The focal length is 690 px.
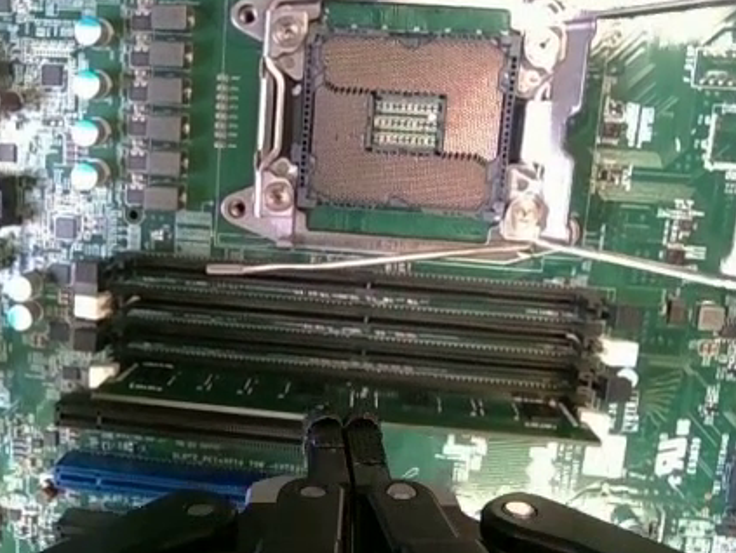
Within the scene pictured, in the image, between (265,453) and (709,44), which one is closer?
(709,44)

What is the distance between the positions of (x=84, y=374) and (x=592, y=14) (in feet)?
0.586

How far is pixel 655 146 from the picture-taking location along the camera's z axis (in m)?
0.198

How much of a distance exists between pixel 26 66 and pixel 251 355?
4.34 inches

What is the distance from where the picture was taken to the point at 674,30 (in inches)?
7.53

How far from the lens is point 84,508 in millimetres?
221

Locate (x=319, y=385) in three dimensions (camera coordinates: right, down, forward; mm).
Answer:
(-15, 32, 207)

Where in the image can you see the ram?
(467,406)

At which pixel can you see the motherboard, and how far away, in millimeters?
[712, 126], 197 millimeters

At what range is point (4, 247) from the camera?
203 millimetres

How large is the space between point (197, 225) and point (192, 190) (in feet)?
0.035

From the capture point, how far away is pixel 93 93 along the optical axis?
7.31 inches

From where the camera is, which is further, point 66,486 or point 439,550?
point 66,486

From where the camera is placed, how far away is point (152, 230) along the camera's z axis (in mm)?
202

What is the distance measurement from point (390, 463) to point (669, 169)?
118mm

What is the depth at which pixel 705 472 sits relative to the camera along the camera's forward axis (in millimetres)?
217

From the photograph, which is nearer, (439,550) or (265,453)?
(439,550)

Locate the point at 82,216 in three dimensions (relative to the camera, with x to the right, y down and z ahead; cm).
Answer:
(-8.7, -1.8, 20.1)

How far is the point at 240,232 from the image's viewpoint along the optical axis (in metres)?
0.201

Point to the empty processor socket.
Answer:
(408, 126)
